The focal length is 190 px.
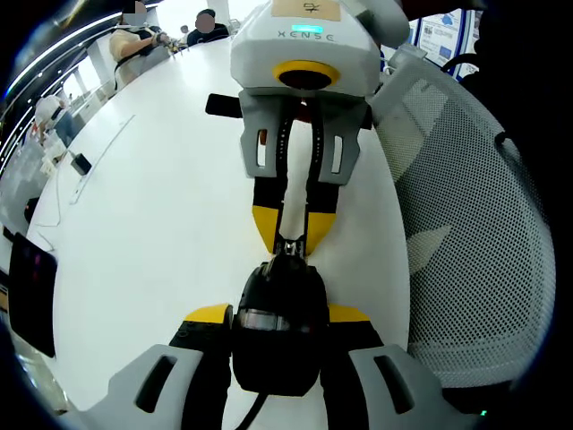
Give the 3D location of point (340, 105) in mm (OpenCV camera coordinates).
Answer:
(38, -74, 105)

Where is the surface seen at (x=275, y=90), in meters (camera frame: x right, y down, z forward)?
(-0.005, -0.077, 0.096)

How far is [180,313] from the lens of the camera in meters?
0.149

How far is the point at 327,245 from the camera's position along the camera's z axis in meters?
0.184

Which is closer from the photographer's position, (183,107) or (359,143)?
(359,143)

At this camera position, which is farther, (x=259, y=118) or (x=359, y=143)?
(x=359, y=143)

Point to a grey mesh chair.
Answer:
[466,233]

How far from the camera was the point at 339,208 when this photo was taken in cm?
20.2

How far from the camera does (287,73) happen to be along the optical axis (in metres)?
0.059

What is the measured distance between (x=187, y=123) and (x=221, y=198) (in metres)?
0.207

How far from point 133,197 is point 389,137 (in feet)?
1.365

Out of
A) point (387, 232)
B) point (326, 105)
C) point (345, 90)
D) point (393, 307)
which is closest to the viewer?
point (345, 90)

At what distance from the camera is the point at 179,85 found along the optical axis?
41.6 centimetres

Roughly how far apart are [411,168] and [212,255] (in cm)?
28.3

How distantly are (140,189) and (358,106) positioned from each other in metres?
0.290

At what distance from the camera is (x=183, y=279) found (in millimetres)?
166

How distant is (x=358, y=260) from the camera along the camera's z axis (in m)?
0.175

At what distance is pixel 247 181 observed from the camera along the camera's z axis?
0.719 ft
